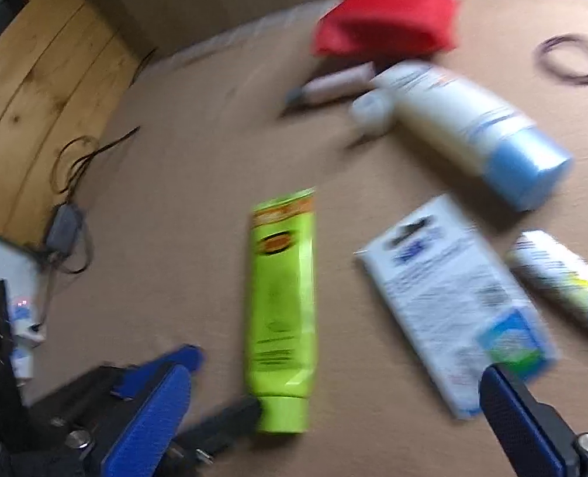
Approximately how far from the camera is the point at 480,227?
175 mm

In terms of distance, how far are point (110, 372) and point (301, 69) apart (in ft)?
0.962

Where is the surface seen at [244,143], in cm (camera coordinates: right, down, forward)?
(-4.5, -8.3, 30.7)

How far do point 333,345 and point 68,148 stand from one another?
0.533 m

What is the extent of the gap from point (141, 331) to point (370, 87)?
27.2 cm

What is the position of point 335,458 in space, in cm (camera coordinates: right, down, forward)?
(2.0, 11.8, 16.7)

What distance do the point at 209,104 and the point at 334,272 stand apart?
0.260 metres

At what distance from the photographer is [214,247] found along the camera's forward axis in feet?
0.904

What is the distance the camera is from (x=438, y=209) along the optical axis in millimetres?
186

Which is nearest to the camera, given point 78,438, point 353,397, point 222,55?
point 78,438

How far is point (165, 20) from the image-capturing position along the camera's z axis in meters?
0.464

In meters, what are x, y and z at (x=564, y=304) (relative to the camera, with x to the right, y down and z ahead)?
(0.127, 0.030, 0.133)

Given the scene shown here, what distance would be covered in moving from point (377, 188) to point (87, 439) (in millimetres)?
199

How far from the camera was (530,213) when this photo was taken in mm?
162

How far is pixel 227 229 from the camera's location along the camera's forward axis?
0.275 m

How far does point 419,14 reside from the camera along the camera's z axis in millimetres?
207

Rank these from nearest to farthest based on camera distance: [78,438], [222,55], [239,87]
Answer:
1. [78,438]
2. [239,87]
3. [222,55]

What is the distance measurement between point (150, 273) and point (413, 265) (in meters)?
0.232

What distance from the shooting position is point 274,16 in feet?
1.303

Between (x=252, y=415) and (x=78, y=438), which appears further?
(x=252, y=415)

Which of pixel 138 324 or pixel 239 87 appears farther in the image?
pixel 239 87

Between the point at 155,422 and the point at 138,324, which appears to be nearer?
the point at 155,422

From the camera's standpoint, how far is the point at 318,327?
0.667ft
